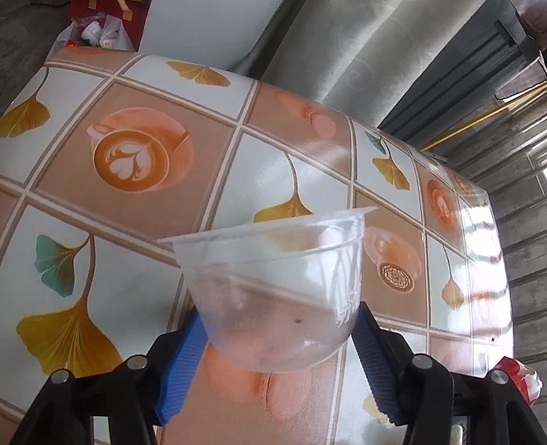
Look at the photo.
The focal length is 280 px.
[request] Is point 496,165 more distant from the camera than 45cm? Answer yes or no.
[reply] Yes
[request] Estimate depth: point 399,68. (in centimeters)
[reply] 48.0cm
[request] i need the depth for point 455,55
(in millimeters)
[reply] 451mm
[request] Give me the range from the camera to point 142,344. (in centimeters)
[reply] 10.5cm
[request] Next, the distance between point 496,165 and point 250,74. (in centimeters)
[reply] 119.4cm
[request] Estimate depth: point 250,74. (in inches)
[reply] 23.6in
